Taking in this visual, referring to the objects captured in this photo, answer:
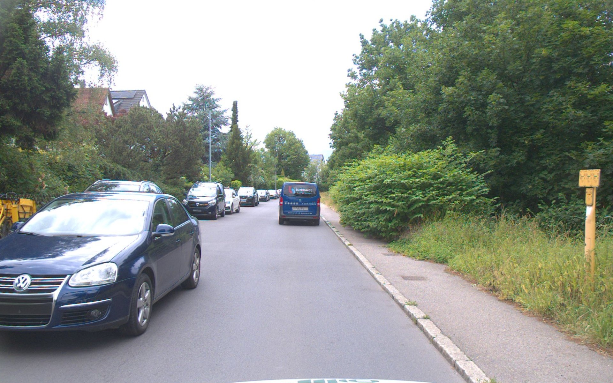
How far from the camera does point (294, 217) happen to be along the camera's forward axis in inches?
872

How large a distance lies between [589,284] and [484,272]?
2225 millimetres

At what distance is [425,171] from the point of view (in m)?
13.9

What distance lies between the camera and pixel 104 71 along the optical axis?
1983 centimetres

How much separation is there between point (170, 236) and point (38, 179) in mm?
9753

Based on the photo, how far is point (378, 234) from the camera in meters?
16.1

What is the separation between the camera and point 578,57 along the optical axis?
15074 mm

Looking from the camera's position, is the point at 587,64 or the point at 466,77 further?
the point at 466,77

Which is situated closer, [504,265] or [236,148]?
[504,265]

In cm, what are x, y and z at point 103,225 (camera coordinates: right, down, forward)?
(-303, 52, 752)

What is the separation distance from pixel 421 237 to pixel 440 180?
2003mm

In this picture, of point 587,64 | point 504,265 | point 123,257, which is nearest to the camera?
point 123,257

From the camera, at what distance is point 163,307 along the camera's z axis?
6040 millimetres

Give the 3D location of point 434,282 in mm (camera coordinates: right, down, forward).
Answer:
(2033, 1488, 8511)

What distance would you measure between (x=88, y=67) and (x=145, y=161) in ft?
27.9

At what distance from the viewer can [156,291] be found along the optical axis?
5.86 metres

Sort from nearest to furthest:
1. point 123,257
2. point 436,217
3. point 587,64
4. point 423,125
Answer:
1. point 123,257
2. point 436,217
3. point 587,64
4. point 423,125

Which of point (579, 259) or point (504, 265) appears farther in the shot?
point (504, 265)

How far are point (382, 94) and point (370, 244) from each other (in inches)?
617

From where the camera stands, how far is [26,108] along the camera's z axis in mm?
12604

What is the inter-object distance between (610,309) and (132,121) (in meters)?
28.1

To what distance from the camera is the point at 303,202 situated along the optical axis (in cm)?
2220

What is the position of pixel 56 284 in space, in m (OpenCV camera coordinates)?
(-2.51, 0.90, 5.07)
